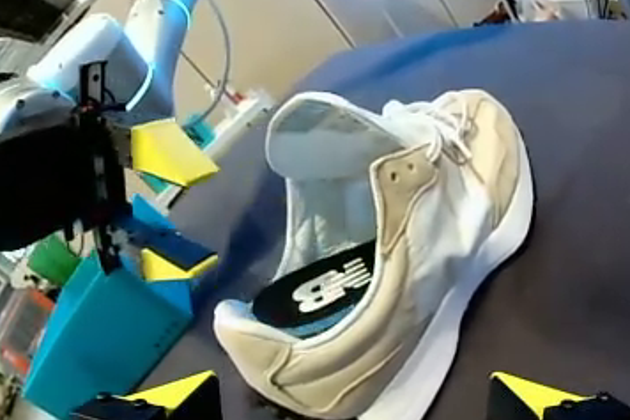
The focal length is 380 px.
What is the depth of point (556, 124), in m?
0.288
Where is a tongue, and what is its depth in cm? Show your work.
Location: (321, 139)
Edge pixels: (267, 138), (407, 132)
Span in the image = sqrt((407 - 267)^2 + (138 - 132)^2) = 140 px
Actual span ≈ 7.6 cm
Distance = focal length * actual span / span in the image = 380 * 7.6 / 140 = 20.6 cm
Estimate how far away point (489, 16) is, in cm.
237.7
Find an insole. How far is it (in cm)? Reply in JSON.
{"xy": [310, 298], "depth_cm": 19.5}
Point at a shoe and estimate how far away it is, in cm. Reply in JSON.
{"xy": [407, 194], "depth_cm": 18.1}
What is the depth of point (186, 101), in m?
2.034
